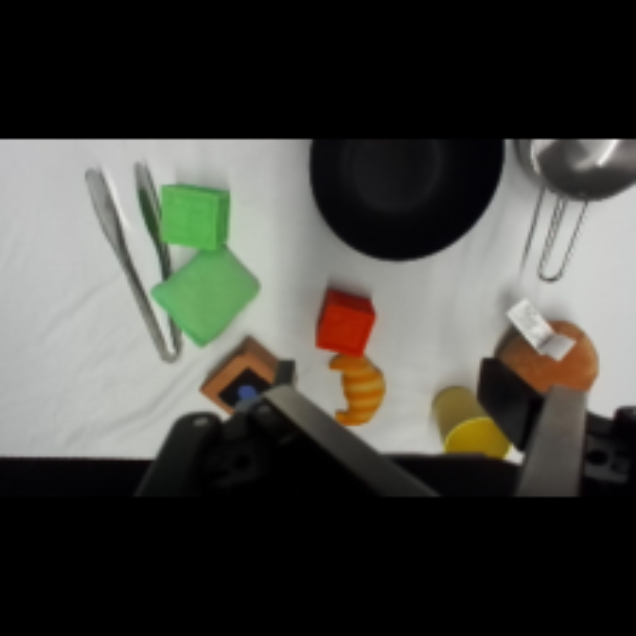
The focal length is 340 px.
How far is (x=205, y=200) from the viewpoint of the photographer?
0.341 m

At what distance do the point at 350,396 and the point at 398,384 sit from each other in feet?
0.237

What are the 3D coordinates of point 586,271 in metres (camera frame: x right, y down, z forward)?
(0.324, -0.062, 0.416)

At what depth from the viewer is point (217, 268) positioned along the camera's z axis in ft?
1.283

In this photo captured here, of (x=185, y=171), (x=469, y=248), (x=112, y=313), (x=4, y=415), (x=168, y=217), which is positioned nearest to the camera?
(x=168, y=217)

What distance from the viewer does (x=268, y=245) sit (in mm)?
407

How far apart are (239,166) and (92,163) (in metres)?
0.162

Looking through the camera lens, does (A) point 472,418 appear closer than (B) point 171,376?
Yes

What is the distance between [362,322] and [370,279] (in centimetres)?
6.3

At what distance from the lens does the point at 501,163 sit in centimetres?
31.8

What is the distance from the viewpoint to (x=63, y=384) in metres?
0.481

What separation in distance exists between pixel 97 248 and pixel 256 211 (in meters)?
0.197

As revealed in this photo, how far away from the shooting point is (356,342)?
1.314 feet

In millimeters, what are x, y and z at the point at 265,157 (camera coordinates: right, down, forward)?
(-58, -179, 371)

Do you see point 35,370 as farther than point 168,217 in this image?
Yes

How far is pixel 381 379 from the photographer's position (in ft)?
1.503

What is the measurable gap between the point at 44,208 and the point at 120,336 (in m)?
0.169

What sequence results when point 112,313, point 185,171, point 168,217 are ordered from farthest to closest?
point 112,313, point 185,171, point 168,217

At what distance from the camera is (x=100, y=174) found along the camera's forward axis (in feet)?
1.244

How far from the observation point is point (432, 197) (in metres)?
0.380

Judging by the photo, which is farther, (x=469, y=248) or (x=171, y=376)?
(x=171, y=376)

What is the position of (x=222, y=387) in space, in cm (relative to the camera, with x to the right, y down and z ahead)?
(-12.3, 8.3, 43.8)

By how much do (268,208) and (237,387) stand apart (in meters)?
0.223
